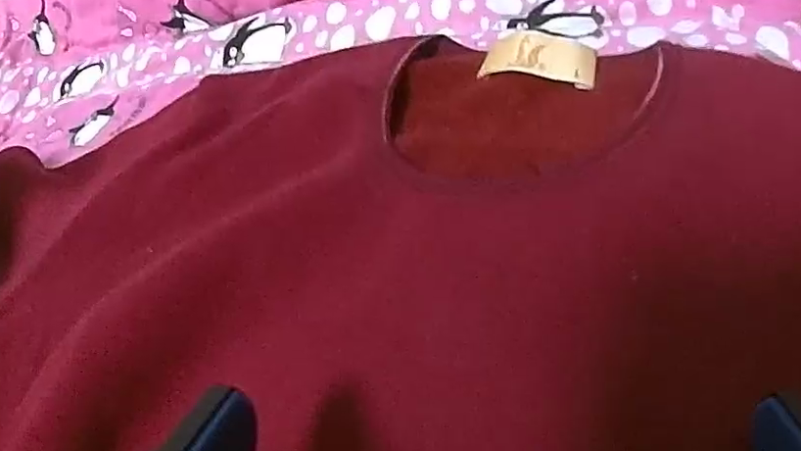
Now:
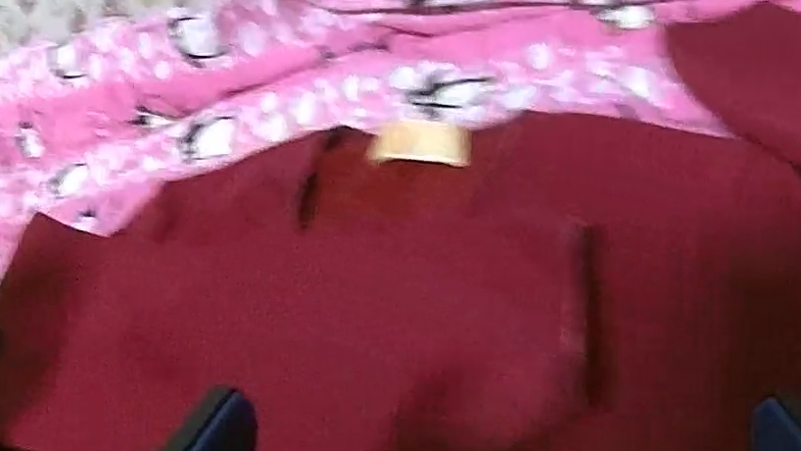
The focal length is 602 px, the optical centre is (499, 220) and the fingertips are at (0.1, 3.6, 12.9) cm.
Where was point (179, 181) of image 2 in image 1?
[227, 77]
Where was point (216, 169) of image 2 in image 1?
[272, 70]
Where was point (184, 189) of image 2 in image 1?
[230, 87]
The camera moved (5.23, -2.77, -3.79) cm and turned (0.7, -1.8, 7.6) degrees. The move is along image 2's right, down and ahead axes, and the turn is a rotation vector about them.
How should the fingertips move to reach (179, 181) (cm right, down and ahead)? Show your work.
Same point in image 1: (227, 77)
Lens distortion: too large to triangulate
Depth ≈ 31.2 cm
Right of the camera ≈ -18.5 cm
Down from the camera ≈ -2.2 cm
Offset = (right, down, depth) − fingertips = (-18.5, -2.2, 31.2) − (0.1, 3.6, 12.9) = (-18.6, -5.8, 18.3) cm
Would the fingertips close on that exact spot? no
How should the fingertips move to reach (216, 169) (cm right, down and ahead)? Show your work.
Same point in image 1: (272, 70)
Lens distortion: too large to triangulate
Depth ≈ 31.0 cm
Right of the camera ≈ -15.8 cm
Down from the camera ≈ -2.9 cm
Offset = (right, down, depth) − fingertips = (-15.8, -2.9, 31.0) − (0.1, 3.6, 12.9) = (-15.9, -6.5, 18.1) cm
Would the fingertips close on that exact spot? no
